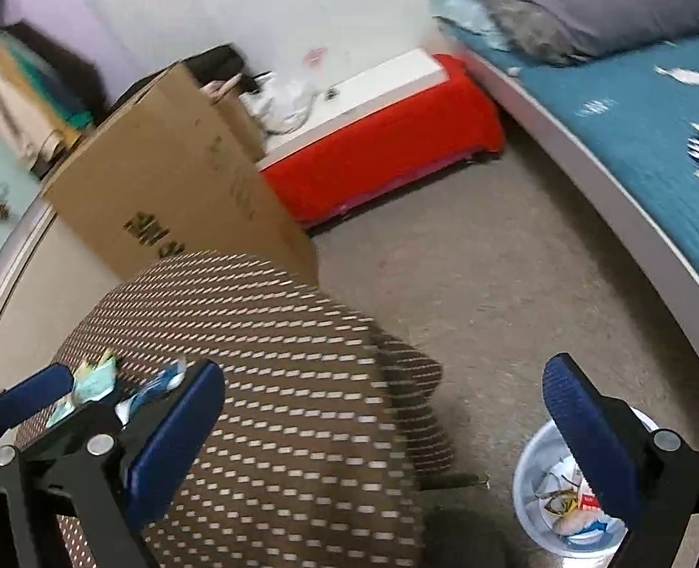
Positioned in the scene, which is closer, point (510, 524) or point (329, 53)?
point (510, 524)

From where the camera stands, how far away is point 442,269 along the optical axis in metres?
1.170

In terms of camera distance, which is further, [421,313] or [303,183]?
[303,183]

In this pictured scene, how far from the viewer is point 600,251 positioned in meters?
0.930

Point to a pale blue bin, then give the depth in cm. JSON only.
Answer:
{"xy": [562, 500], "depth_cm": 62.4}

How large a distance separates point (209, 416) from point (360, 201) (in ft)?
4.438

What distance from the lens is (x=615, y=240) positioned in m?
0.920

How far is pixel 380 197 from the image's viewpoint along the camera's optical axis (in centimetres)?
150.6

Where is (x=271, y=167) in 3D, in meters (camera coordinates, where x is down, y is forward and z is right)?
(-0.386, 1.275, -0.265)

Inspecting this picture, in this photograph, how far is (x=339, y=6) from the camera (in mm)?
1196

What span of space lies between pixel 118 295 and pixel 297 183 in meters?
0.958

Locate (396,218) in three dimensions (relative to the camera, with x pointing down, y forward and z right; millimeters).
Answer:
(-233, 1397, 168)

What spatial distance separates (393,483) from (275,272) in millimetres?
192

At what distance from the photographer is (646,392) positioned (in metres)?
0.678

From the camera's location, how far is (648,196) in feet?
1.622

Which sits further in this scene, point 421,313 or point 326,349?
point 421,313

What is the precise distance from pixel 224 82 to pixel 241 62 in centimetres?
13.3

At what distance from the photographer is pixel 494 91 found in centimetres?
107.7
